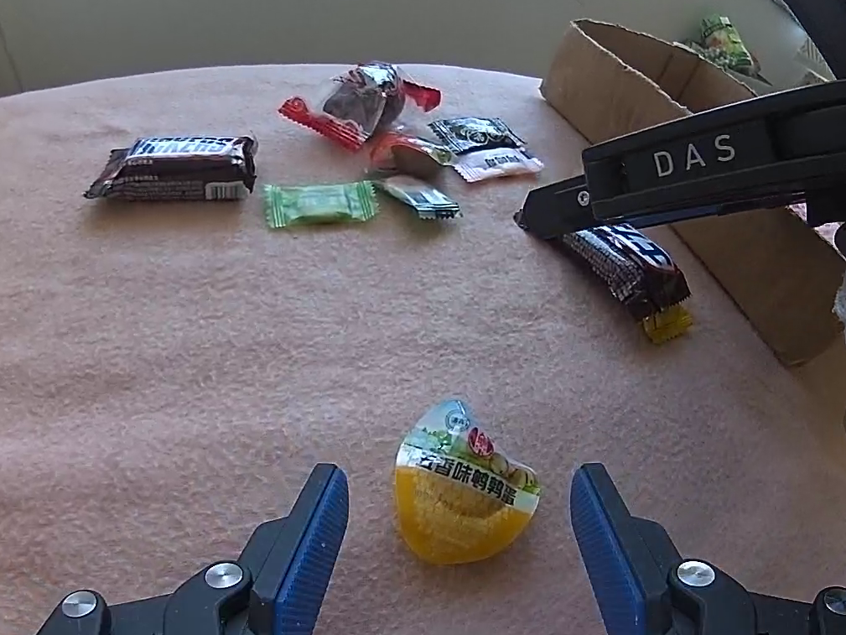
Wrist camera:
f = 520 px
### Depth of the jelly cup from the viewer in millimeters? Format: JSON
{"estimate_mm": 130}

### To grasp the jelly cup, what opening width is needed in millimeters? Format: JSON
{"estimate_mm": 41}

